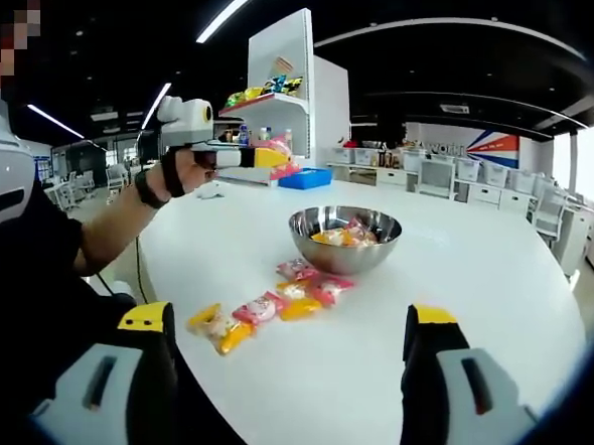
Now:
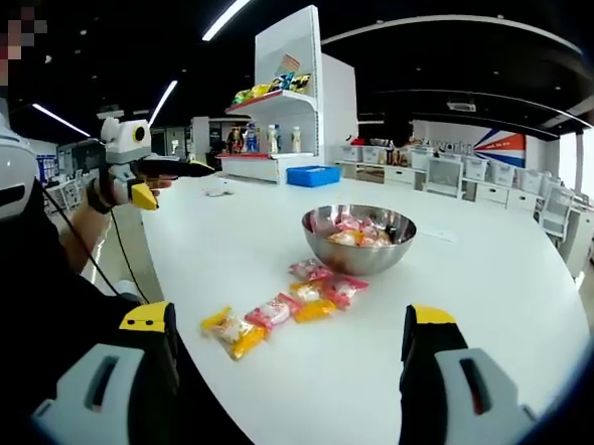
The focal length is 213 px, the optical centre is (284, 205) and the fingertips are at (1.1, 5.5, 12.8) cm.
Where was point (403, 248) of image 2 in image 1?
[388, 248]
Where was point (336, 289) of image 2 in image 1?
[322, 288]
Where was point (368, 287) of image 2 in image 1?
[354, 286]
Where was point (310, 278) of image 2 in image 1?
[297, 277]
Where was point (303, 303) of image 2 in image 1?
[289, 301]
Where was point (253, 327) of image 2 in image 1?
[240, 324]
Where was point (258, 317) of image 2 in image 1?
[245, 314]
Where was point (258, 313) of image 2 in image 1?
[245, 310]
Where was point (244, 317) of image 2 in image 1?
[232, 314]
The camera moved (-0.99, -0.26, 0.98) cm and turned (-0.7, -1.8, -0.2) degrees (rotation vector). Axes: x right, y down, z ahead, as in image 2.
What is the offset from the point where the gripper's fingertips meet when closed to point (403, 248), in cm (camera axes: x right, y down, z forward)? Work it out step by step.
Match in image 1: (388, 248)
Lens distortion: too large to triangulate
Depth by eye: about 26.5 cm
Right of the camera: about 16.9 cm
Down from the camera: about 6.1 cm
From the fingertips = (right, down, depth) - fingertips = (16.9, 6.1, 26.5) - (1.1, 5.5, 12.8) = (15.8, 0.6, 13.7) cm
Would the fingertips close on that exact spot? no
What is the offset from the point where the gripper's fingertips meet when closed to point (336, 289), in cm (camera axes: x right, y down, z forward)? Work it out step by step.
Match in image 1: (322, 288)
Lens distortion: small
Without the rotation = (322, 288) rotated by (0.7, 1.8, 0.2) degrees = (328, 286)
Disparity in x = 328 - 336 = -8 px, too small to triangulate
Depth by eye: about 28.1 cm
Right of the camera: about 7.5 cm
Down from the camera: about 12.0 cm
From the fingertips = (right, down, depth) - fingertips = (7.5, 12.0, 28.1) - (1.1, 5.5, 12.8) = (6.4, 6.5, 15.3) cm
Would the fingertips close on that exact spot? no
